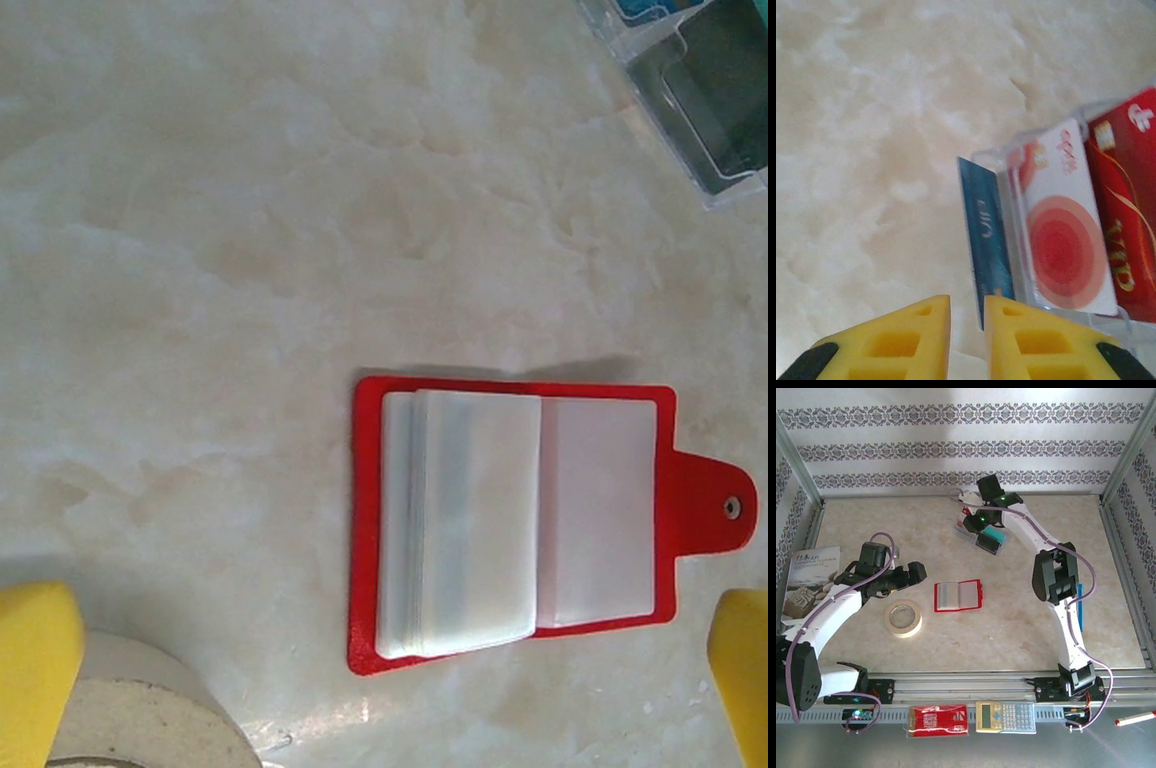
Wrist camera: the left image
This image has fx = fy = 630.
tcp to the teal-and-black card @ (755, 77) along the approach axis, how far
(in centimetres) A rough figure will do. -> Approx. 27 cm.
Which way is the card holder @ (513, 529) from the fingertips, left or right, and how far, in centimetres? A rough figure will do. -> Right: 5 cm.
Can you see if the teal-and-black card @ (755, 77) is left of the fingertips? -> No.
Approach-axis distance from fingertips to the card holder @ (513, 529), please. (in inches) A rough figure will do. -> Approx. 5 in.
